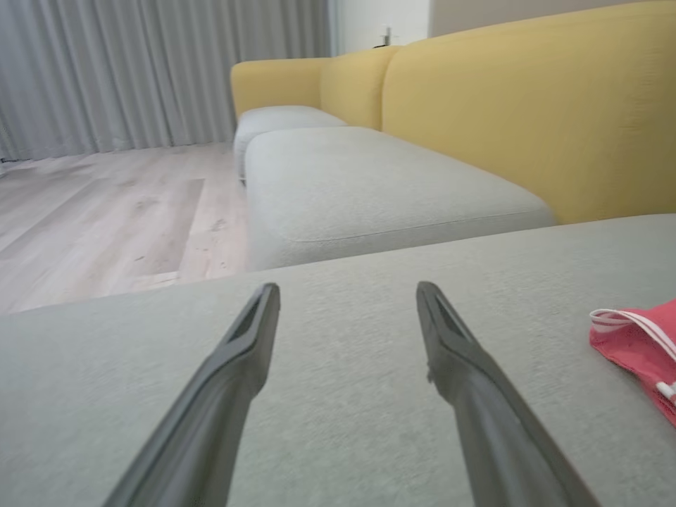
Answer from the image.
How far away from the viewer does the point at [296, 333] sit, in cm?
The depth is 26.9 cm.

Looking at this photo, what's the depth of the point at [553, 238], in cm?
Around 41.4 cm.

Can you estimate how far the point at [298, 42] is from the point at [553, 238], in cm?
The distance is about 350.6 cm.

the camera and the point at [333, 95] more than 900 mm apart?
Yes.

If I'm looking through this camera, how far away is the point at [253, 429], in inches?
About 7.6 in from the camera.

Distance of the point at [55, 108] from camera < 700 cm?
Yes.

